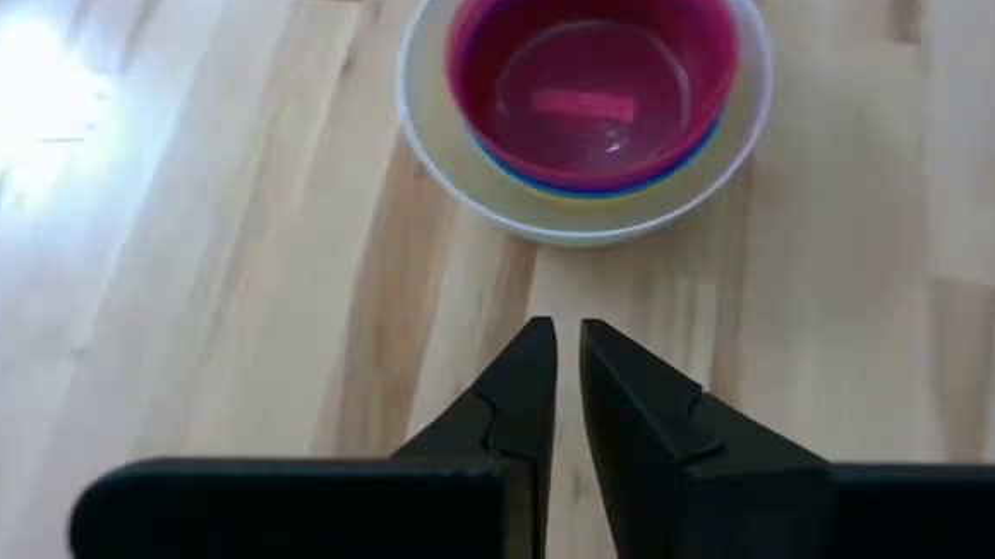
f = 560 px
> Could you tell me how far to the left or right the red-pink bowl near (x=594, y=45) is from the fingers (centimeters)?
2.9 cm right
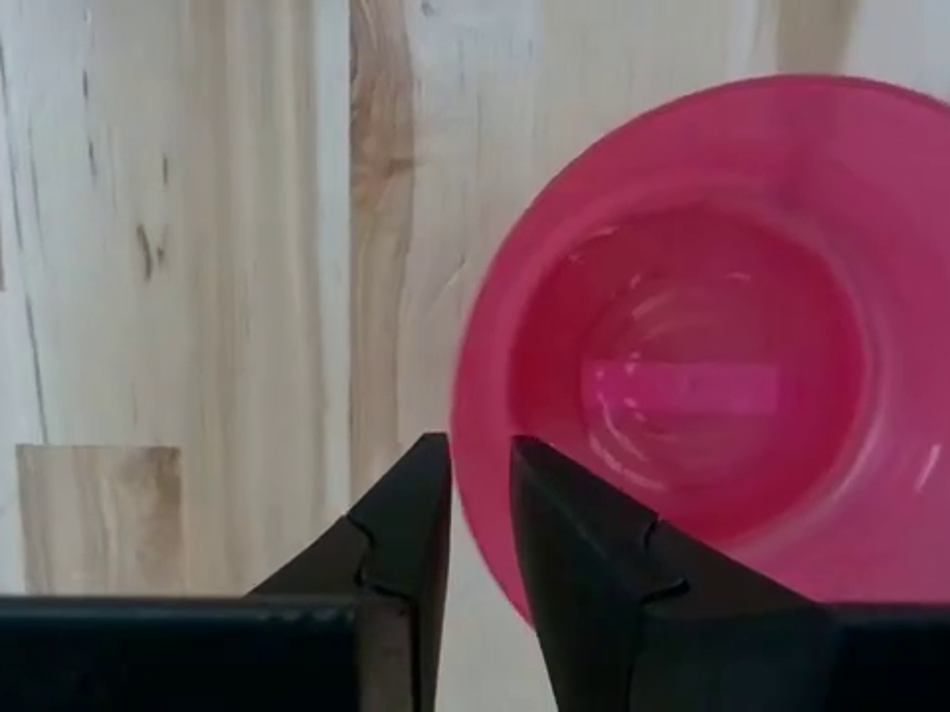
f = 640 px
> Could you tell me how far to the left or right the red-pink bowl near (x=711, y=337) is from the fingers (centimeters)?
6.3 cm right
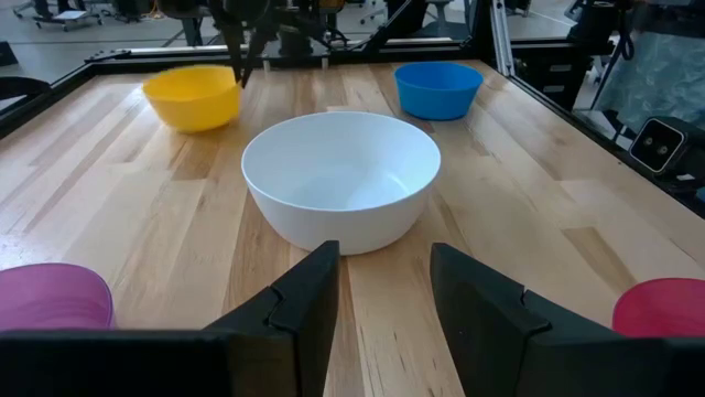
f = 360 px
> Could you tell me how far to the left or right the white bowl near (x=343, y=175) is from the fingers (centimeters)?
2.4 cm left
